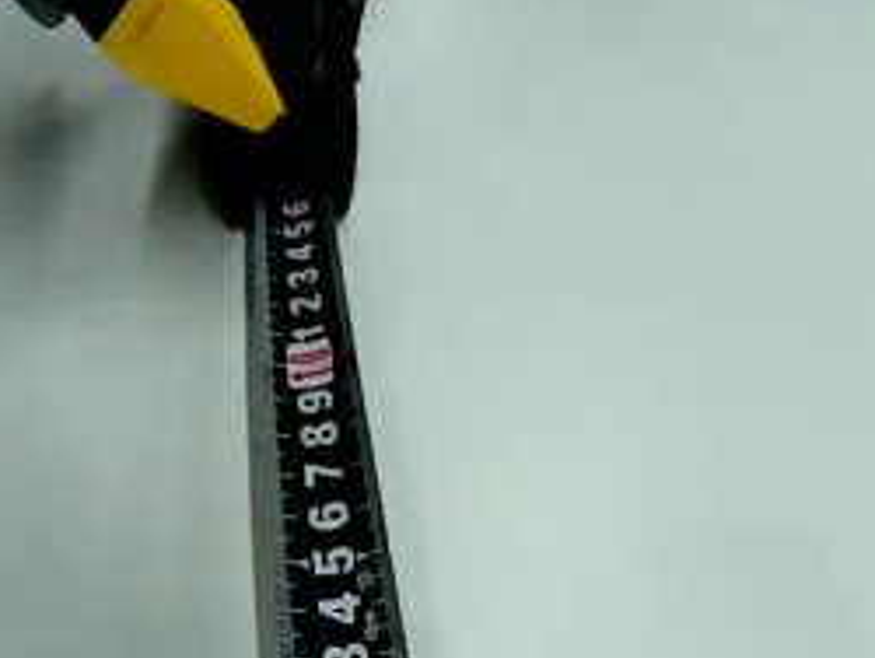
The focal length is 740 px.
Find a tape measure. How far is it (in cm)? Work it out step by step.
Position in the image: (327, 558)
Edges: (261, 527), (379, 507)
Apparent size = √((379 - 261)² + (527 - 507)²) = 120 px
True size ≈ 2.3 cm
Depth = focal length × true size / apparent size = 740 × 2.3 / 120 = 14.2 cm
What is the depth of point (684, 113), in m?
0.258
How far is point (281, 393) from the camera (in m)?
0.162
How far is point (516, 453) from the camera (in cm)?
17.2
